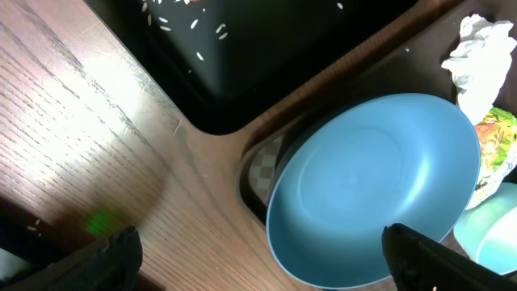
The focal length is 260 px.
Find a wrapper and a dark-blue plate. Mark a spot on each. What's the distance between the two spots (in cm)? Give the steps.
Wrapper: pixel (497, 149), depth: about 25.5 cm
Dark-blue plate: pixel (371, 186), depth: about 27.6 cm
Gap in the image plane: about 12.2 cm
Depth gap = 27.6 - 25.5 = 2.1 cm
Total distance = sqrt(gap in the image plane^2 + depth gap^2) = sqrt(12.2^2 + 2.1^2) = 12.4 cm
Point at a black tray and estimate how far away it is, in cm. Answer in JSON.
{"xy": [241, 73], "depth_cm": 20.4}
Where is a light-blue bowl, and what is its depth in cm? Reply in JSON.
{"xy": [493, 230], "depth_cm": 28.0}
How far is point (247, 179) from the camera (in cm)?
24.5
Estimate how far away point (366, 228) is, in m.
0.29
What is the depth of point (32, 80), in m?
0.18
